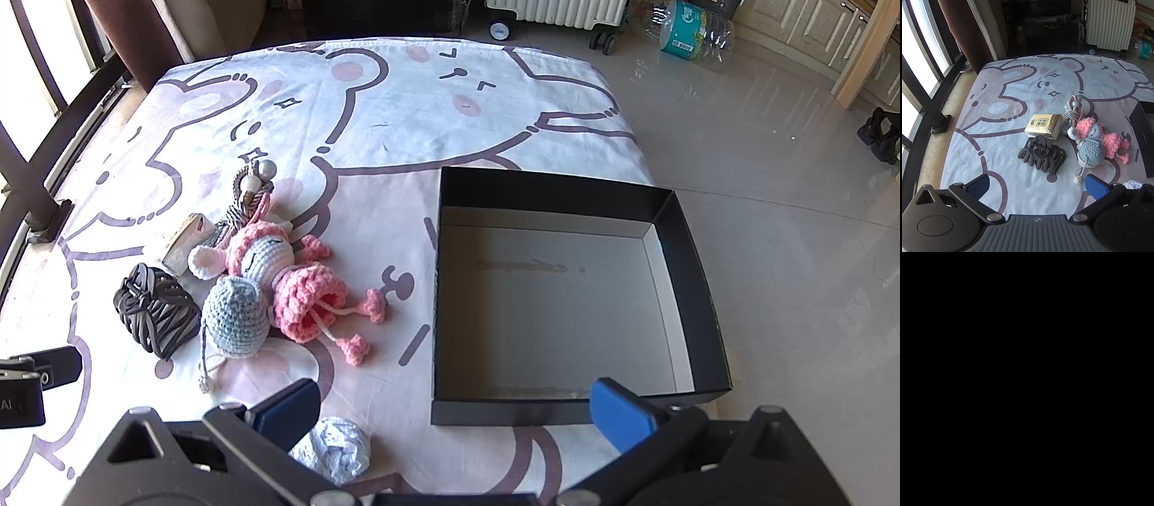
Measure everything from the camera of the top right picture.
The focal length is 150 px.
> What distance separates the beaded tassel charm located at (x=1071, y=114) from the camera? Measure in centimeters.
About 30.6cm
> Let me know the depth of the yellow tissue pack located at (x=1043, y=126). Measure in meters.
About 0.299m
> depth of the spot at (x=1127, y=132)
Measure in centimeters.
About 30.2cm
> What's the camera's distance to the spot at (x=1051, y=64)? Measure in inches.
About 20.1in
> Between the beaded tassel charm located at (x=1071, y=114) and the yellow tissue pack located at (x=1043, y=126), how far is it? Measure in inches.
About 2.7in
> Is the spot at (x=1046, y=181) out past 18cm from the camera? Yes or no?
Yes
